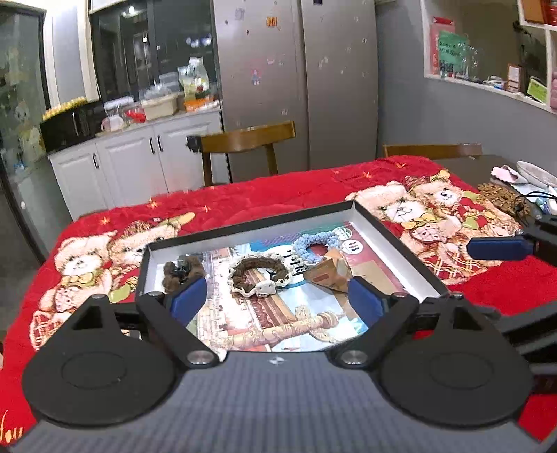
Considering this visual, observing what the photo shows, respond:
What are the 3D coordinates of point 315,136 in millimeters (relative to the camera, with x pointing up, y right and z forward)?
(470, 210, 1416)

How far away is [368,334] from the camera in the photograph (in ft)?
0.230

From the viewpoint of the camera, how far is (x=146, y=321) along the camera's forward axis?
0.249 feet

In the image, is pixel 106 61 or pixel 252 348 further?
pixel 106 61

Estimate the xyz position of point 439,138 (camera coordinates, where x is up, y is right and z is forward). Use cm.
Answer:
(40.7, 81.7, 109.3)

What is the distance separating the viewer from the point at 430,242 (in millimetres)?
339

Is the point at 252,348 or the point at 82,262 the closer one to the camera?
the point at 252,348

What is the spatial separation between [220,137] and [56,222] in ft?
5.406

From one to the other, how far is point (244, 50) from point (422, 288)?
1279 mm

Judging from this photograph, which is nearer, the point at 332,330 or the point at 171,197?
the point at 332,330

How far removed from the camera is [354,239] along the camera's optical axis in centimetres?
36.2

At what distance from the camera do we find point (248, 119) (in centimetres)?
129.4

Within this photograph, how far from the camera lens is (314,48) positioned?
3.796 feet

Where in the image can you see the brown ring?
[259, 275]

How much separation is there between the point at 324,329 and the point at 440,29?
138.8cm

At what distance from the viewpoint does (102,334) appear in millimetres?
60

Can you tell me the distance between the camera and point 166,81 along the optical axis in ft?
5.232

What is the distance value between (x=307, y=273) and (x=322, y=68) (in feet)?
4.232
